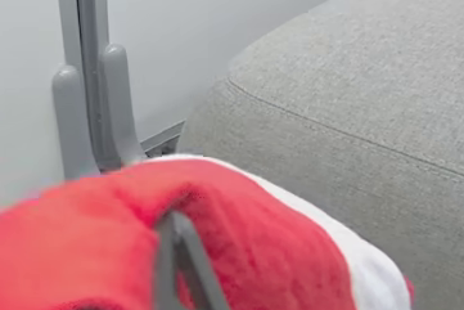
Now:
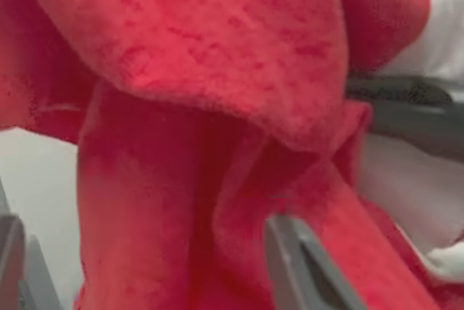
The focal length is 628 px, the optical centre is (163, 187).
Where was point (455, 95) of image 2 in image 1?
moved
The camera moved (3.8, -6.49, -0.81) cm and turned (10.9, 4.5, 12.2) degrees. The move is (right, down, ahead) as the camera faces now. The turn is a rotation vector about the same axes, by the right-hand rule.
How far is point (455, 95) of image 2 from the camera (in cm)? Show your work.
Match in image 1: it moved, so can't triangulate
Depth: about 14.7 cm
